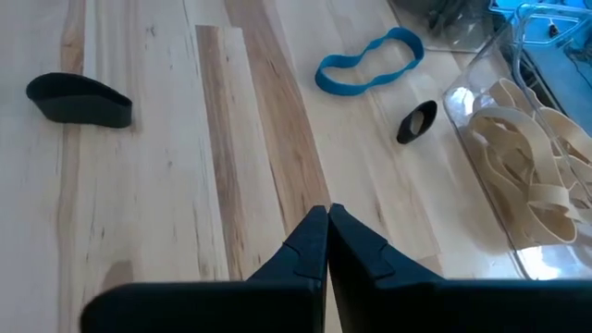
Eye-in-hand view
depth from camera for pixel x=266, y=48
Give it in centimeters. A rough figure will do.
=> 30 cm
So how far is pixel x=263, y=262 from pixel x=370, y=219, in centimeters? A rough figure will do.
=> 10 cm
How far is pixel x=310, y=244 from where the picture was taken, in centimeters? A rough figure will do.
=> 7 cm
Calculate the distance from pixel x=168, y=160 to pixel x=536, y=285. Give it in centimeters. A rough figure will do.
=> 22 cm
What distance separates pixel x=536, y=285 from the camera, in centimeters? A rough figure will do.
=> 4 cm
